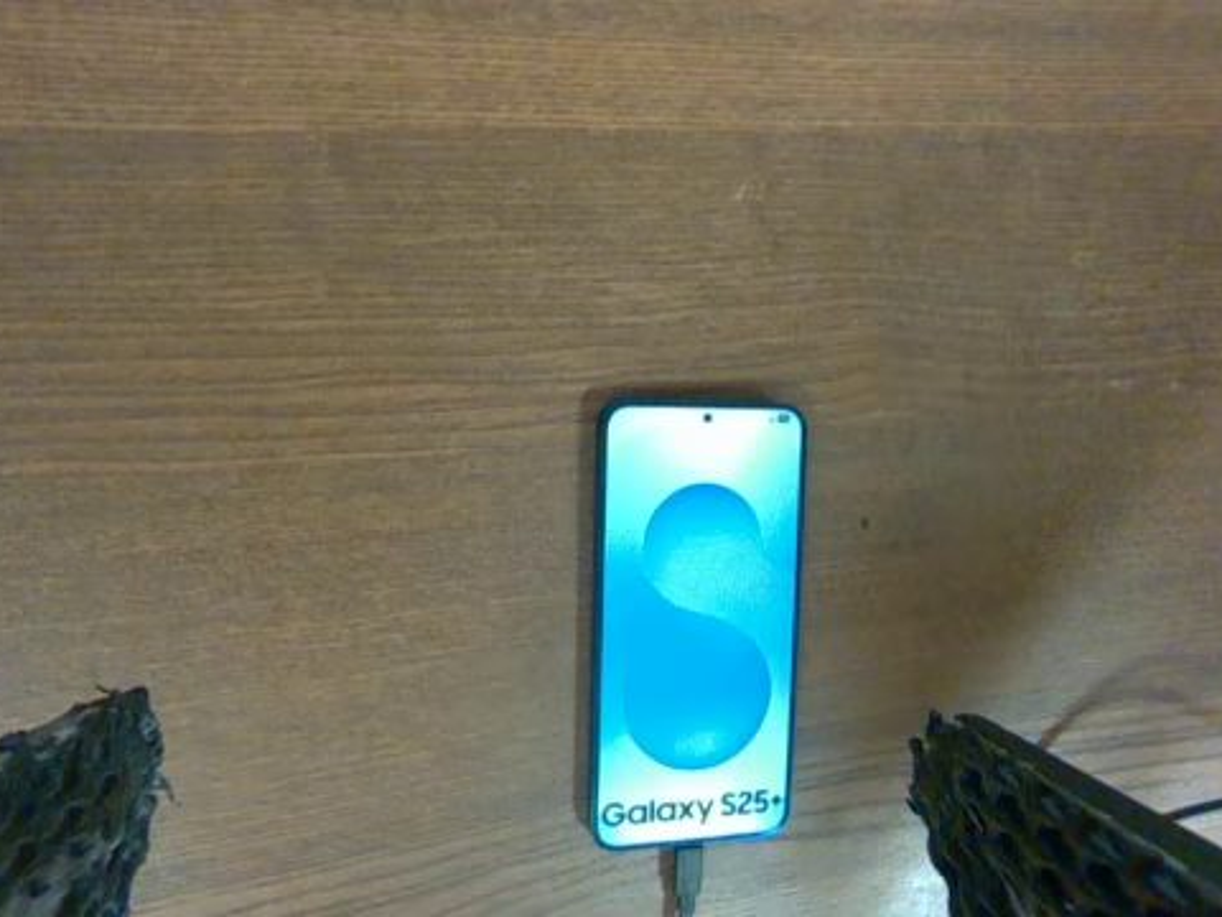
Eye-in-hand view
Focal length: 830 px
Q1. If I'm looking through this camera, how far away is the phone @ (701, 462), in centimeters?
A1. Approximately 28.8 centimeters.

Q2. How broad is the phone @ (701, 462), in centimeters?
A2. About 7.4 centimeters, judging by the image.

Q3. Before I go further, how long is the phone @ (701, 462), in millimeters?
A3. 157 millimeters or so.

